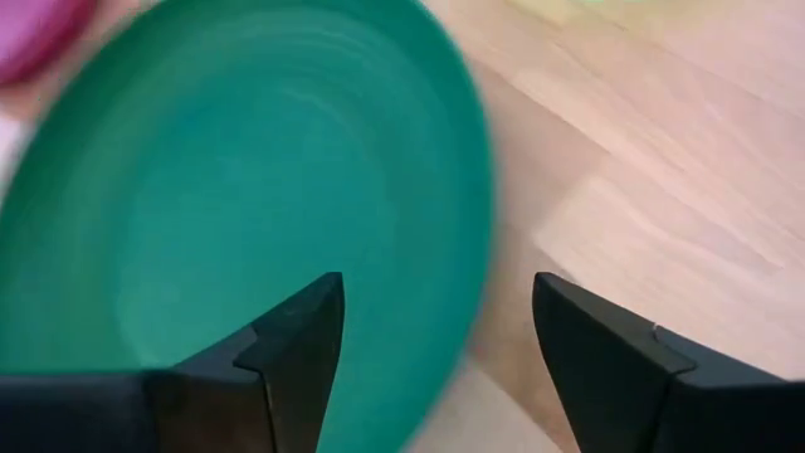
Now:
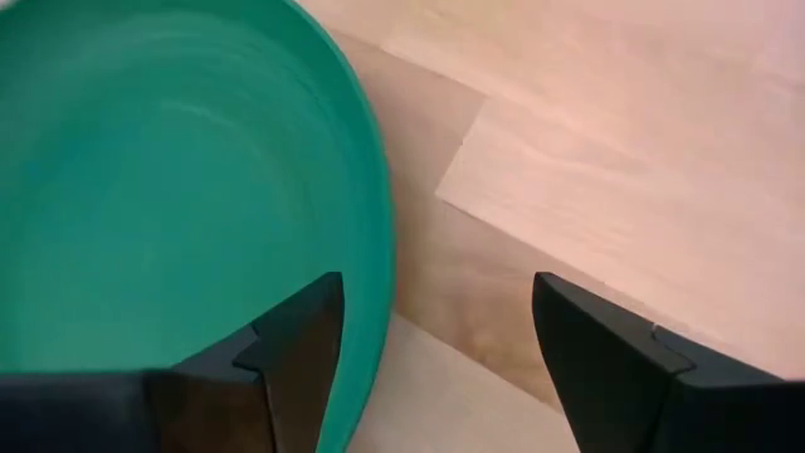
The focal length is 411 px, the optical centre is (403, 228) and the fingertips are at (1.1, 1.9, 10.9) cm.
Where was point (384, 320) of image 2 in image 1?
[451, 356]
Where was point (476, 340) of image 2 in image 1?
[538, 397]
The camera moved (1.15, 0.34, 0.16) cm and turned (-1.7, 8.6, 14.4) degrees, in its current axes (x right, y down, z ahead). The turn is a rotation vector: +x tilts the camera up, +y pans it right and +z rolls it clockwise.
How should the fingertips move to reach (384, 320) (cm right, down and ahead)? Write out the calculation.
In image 1: (451, 356)
Lens distortion: small
Corrected for the turn = (451, 356) rotated by (1.7, -8.6, -14.4) degrees = (418, 333)
Parallax in x = 418 - 384 = 34 px
Pixels from centre = 418 - 403 = 15 px
Depth = (focal length × move right - pixels from centre × move ahead) / parallax = (411 × 1.15 - 15 × 0.16) / 34 = (472.65 - 2.4) / 34 = 470.25 / 34 = 13.8 cm
Right of the camera = (x - centre x) × depth / focal length = (384 - 403) × 13.8 / 411 = -0.6 cm
Down from the camera = (y - centre y) × depth / focal length = (320 - 228) × 13.8 / 411 = 3.1 cm
Offset = (right, down, depth) - fingertips = (-0.6, 3.1, 13.8) - (1.1, 1.9, 10.9) = (-1.7, 1.2, 2.9) cm
Between the fingers? no
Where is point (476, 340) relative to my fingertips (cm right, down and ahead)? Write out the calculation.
In image 1: (538, 397)
Lens distortion: small
Corrected for the turn = (538, 397) rotated by (1.7, -8.6, -14.4) degrees = (506, 347)
Parallax in x = 506 - 476 = 30 px
Pixels from centre = 506 - 403 = 103 px
Depth = (focal length × move right - pixels from centre × move ahead) / parallax = (411 × 1.15 - 103 × 0.16) / 30 = (472.65 - 16.48) / 30 = 456.17 / 30 = 15.2 cm
Right of the camera = (x - centre x) × depth / focal length = (476 - 403) × 15.2 / 411 = 2.7 cm
Down from the camera = (y - centre y) × depth / focal length = (340 - 228) × 15.2 / 411 = 4.1 cm
Offset = (right, down, depth) - fingertips = (2.7, 4.1, 15.2) - (1.1, 1.9, 10.9) = (1.6, 2.2, 4.3) cm
Between the fingers? no
